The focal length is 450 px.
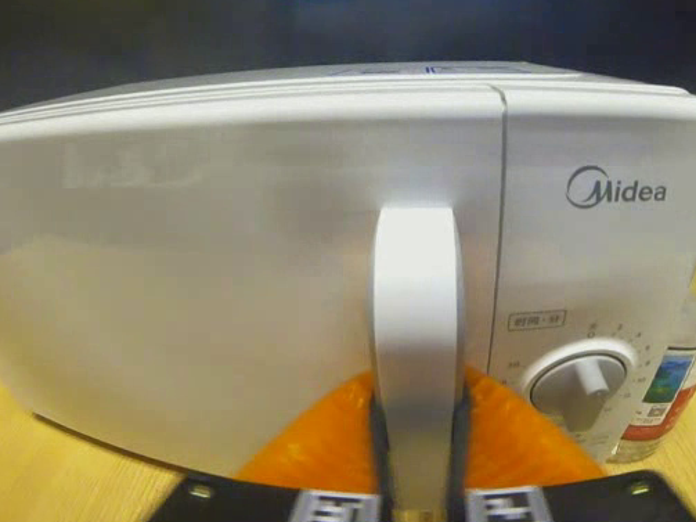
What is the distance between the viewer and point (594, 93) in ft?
0.308

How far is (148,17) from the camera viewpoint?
1.515 ft

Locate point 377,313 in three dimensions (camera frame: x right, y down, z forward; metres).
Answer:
(0.006, 0.014, 0.105)

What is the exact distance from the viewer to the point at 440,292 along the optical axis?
10.1 cm

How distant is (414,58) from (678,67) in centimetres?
30.6

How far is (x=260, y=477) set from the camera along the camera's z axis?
3.65 inches

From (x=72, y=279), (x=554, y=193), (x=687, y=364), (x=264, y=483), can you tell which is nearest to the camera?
(x=264, y=483)

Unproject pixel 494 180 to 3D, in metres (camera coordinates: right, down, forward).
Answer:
(0.036, -0.022, 0.105)

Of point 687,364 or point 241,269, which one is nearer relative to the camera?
point 241,269

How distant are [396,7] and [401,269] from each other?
0.433m

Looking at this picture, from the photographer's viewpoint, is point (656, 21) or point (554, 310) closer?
point (554, 310)

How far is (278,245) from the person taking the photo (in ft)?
0.401

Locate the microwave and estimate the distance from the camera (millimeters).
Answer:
(216, 261), 128 millimeters

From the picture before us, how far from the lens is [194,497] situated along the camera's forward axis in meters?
0.077

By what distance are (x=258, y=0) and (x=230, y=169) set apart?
17.83 inches

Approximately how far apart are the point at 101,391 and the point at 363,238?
0.166 metres

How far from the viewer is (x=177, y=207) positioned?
0.120m

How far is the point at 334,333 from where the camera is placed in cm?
13.7
